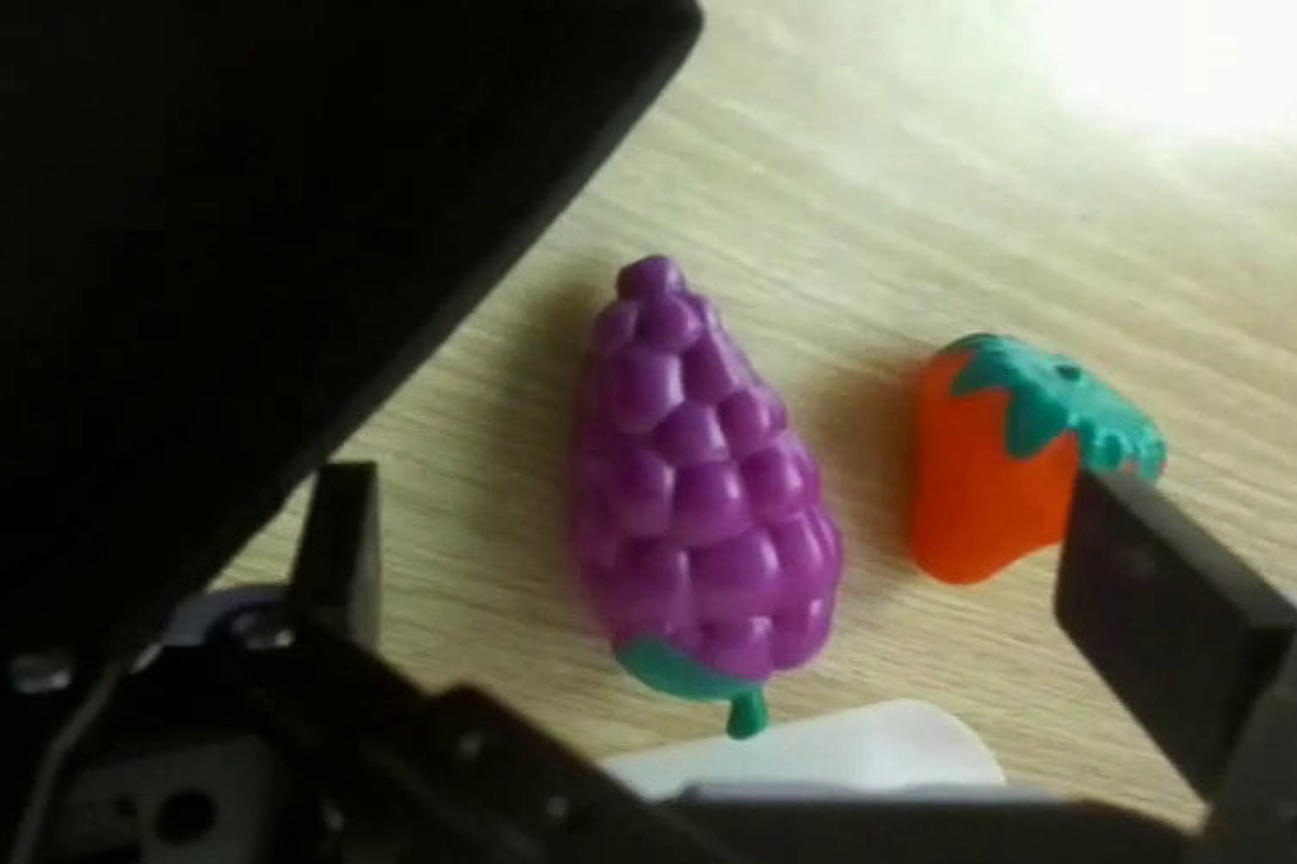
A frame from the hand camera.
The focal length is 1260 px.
> How far off is the purple grapes at pixel [712, 511] from the red-orange strawberry at pixel [976, 492]? Roughly is fine.
I get 0.06 metres.
> Longest side of the purple grapes at pixel [712, 511] — how long? Roughly is fine.
About 0.06 metres.
> Please check if the purple grapes at pixel [712, 511]'s width goes beyond 0.03 metres. True or false?
true
> distance camera the red-orange strawberry at pixel [976, 492]
Roughly is fine.
The red-orange strawberry at pixel [976, 492] sits about 0.24 metres away.
> How much distance separates the camera from the purple grapes at pixel [712, 511]? Roughly is fine.
0.20 metres, roughly.
